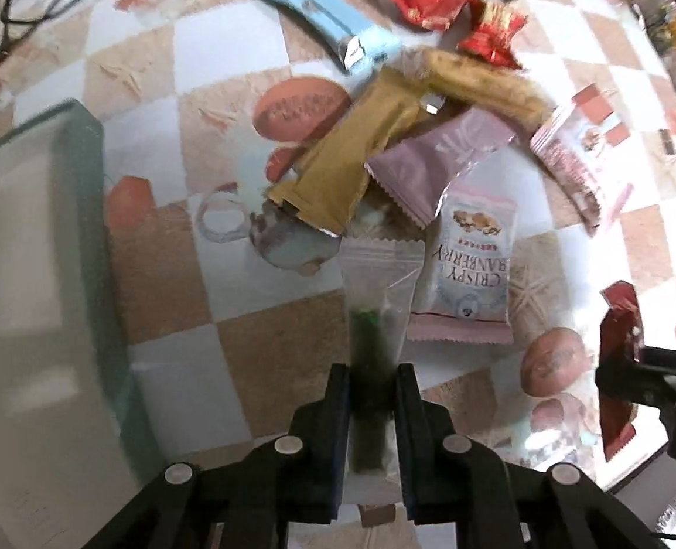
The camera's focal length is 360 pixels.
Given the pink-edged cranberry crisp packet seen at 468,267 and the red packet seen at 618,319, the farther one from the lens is the pink-edged cranberry crisp packet.
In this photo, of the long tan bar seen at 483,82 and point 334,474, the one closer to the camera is point 334,474.
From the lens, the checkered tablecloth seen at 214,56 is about 175mm away.
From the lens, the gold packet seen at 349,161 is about 169mm away.
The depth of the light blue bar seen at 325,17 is 170mm.
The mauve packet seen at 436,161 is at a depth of 172mm.
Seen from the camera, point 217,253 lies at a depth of 172mm.
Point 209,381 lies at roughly 169mm from the camera.
